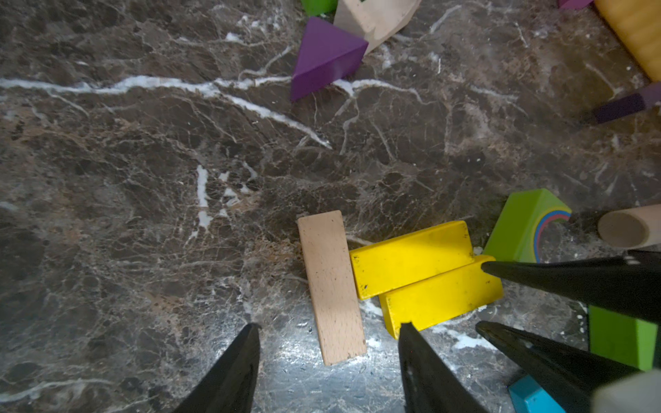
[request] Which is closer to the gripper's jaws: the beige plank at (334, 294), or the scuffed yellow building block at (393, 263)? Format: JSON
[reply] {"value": "beige plank"}
